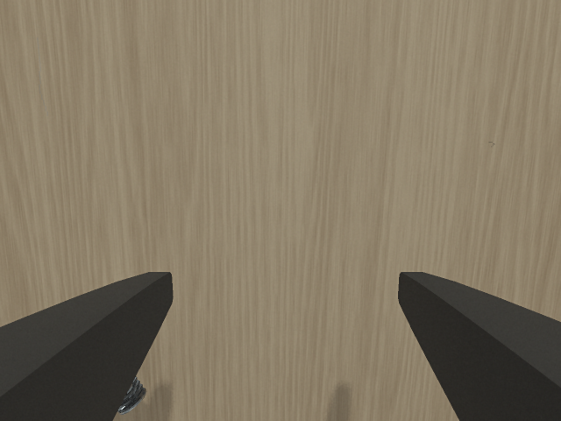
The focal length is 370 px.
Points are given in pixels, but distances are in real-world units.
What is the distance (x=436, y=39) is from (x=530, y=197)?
0.254ft

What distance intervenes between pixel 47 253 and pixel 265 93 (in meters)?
0.119

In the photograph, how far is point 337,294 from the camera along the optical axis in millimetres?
165

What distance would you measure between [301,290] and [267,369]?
4.3cm

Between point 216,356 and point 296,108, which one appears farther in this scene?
point 216,356

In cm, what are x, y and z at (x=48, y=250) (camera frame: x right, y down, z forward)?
(-10.3, 1.8, 16.3)

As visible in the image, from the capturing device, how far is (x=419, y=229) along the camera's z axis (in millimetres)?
160

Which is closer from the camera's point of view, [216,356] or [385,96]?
[385,96]

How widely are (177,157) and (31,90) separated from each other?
6.5 centimetres

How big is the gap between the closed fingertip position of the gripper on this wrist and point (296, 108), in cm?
7.3

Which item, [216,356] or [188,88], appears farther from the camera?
[216,356]

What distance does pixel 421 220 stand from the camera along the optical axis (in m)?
0.159

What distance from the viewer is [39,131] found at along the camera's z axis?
15.4cm

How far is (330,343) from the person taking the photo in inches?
6.69

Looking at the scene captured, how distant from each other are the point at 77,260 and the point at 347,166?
0.126m

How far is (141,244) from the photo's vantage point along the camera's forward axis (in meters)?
0.162

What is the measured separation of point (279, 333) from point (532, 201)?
4.92 inches

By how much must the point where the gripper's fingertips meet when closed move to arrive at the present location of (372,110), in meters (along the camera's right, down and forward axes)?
(0.036, -0.066, 0.028)

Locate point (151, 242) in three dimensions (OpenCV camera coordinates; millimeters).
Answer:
(-57, 14, 162)

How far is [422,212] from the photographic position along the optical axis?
6.23 inches

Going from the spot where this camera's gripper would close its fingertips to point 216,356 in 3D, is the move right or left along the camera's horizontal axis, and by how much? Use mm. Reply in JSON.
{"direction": "left", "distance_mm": 31}

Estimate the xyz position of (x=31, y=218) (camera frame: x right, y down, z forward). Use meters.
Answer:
(-0.109, 0.004, 0.161)

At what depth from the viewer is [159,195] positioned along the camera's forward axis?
0.518ft

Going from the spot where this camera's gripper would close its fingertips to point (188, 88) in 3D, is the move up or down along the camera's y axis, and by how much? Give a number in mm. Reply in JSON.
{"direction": "up", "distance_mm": 75}

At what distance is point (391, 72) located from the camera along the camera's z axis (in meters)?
0.148
